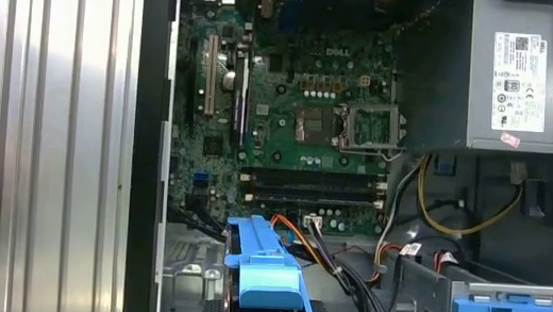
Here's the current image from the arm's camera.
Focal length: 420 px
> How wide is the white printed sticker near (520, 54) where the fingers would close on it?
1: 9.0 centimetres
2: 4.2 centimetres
2
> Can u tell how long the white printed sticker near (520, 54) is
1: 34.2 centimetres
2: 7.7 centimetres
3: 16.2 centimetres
2
